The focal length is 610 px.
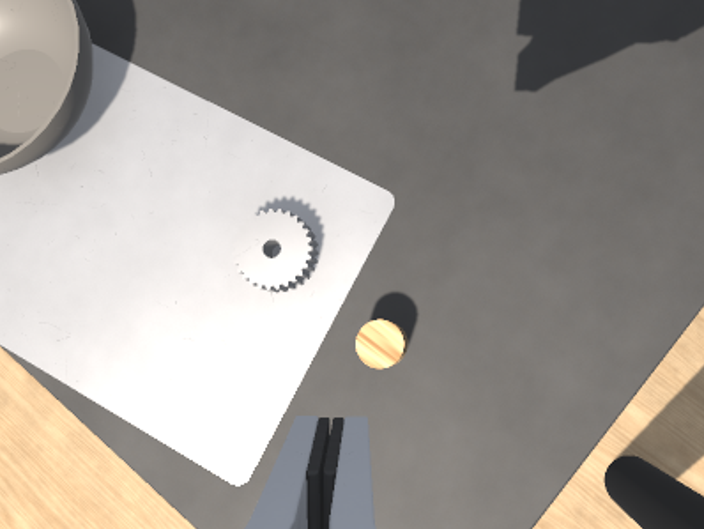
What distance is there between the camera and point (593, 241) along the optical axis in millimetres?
420

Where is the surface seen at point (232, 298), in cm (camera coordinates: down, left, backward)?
(2.5, 8.8, -45.7)

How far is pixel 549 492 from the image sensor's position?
1.326 ft

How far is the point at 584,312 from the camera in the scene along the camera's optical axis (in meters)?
0.41

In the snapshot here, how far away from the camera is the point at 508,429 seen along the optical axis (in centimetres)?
41.4

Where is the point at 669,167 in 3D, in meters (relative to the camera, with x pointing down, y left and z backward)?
(-0.069, -0.227, -0.418)

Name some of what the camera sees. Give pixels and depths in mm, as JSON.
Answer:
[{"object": "gear", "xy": [264, 243], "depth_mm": 434}, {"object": "cylinder", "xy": [381, 344], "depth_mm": 398}]

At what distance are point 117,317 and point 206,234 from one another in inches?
3.60

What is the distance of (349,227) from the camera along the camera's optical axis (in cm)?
45.0

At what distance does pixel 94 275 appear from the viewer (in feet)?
1.56

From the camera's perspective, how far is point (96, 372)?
0.47m

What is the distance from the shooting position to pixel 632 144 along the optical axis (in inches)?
16.70
